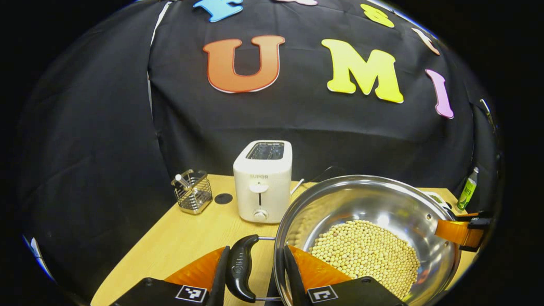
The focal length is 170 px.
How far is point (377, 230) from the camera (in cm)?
20.9
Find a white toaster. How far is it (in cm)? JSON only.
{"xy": [262, 164], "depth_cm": 30.6}
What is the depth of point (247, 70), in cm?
47.3
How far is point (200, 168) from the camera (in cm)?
66.1
